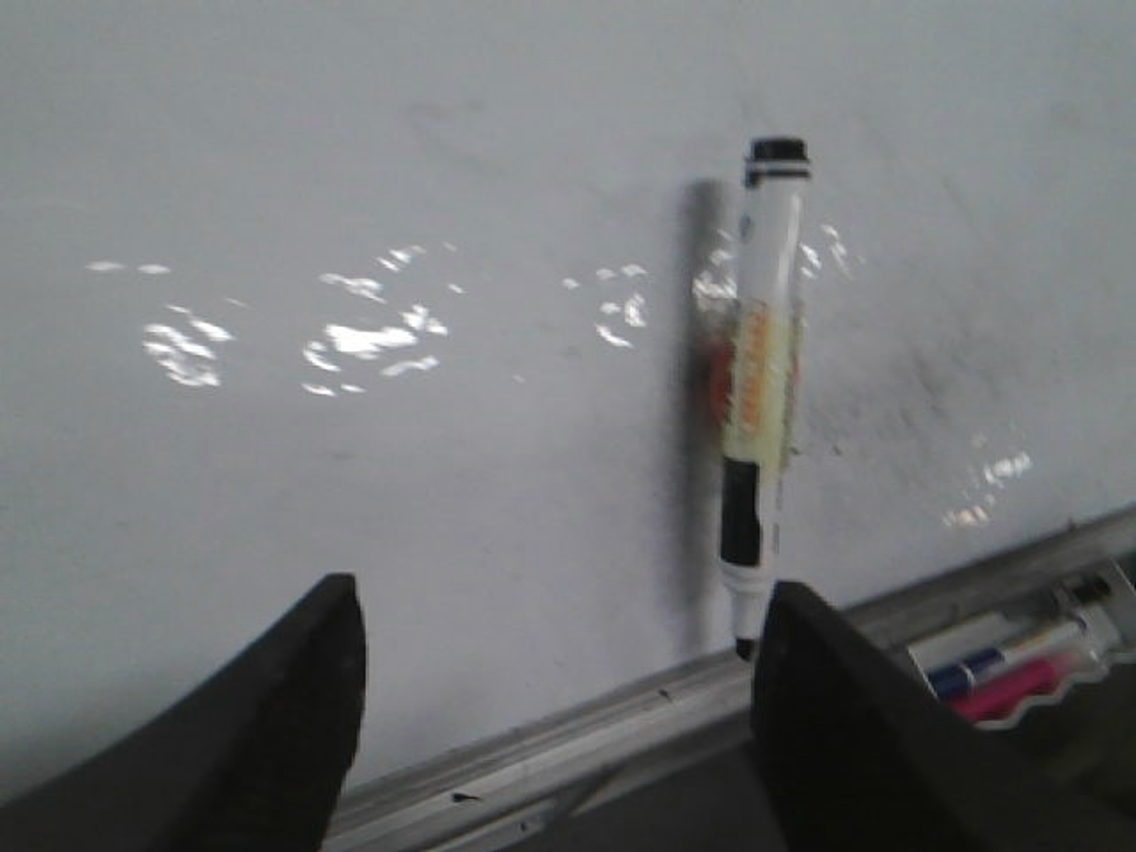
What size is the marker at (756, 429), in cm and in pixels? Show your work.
True size ~ 13.6 cm
Edges: (738, 653), (781, 138)
Apparent size = sqrt((781 - 738)**2 + (653 - 138)**2) = 517 px
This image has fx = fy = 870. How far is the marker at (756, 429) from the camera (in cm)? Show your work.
Distance = focal length * true size / apparent size = 870 * 13.6 / 517 = 22.9 cm
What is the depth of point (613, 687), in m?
0.240
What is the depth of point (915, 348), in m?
0.280
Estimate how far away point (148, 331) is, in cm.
17.0
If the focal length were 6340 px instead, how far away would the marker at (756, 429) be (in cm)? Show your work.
Distance = focal length * true size / apparent size = 6340 * 13.6 / 517 = 166.8 cm
